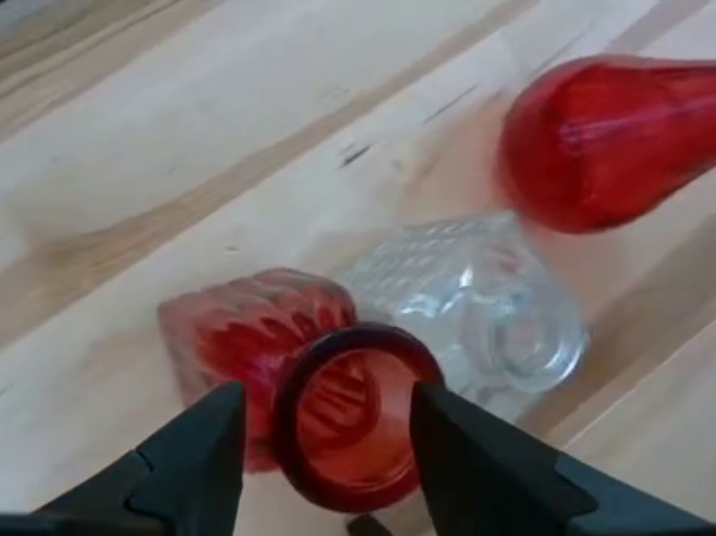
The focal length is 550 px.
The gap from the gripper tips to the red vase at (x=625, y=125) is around 152 mm.
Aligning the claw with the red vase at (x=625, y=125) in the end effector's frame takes 104 mm to the right and 52 mm up.
